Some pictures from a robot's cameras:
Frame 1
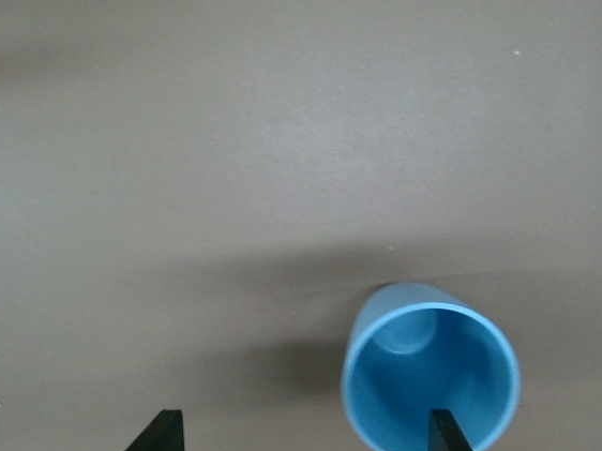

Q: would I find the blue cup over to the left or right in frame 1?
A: right
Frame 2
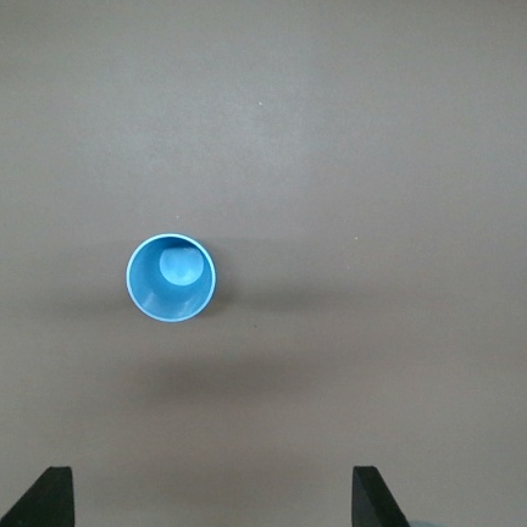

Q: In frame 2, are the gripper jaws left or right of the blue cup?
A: right
